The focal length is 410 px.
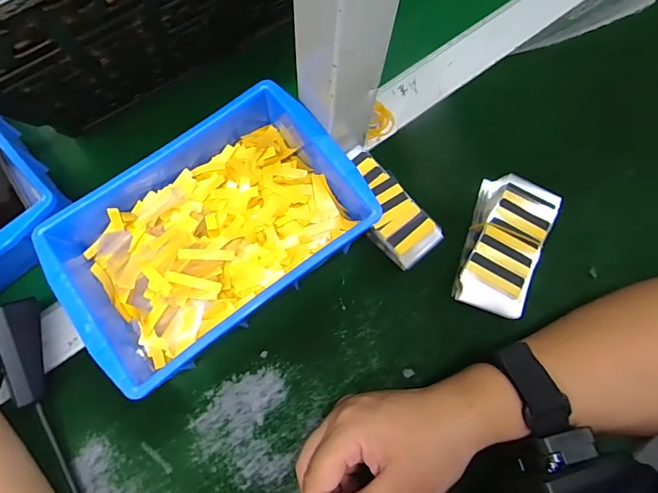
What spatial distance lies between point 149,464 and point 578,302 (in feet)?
1.077

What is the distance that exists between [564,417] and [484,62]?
0.302 m

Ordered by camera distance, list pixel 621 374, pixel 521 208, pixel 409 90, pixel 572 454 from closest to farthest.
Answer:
pixel 572 454
pixel 621 374
pixel 521 208
pixel 409 90

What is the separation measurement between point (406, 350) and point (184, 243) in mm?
180

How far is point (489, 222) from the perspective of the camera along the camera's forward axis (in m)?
0.312

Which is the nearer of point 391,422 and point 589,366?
point 391,422

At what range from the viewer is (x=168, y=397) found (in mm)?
291

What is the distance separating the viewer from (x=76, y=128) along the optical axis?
1.075 feet

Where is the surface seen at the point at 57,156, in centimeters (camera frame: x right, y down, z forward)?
(-28.2, -9.3, 41.0)

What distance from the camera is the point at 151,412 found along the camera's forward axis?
289 millimetres

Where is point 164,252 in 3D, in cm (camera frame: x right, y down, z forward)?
(-11.6, 0.4, 28.2)

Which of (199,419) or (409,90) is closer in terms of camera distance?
(199,419)

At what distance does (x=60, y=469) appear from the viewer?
0.873 ft

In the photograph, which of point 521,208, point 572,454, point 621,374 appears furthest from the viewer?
point 521,208

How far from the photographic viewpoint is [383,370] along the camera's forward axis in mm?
305

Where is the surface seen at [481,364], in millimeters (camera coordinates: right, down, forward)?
(95, 74, 262)

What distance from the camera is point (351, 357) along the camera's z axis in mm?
306

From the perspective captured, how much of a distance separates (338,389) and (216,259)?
5.05 inches

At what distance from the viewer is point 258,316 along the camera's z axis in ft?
1.010

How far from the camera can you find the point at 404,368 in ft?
1.002

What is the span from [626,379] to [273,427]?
9.12 inches

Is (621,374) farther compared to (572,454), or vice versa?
(621,374)

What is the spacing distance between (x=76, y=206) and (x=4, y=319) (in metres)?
0.084
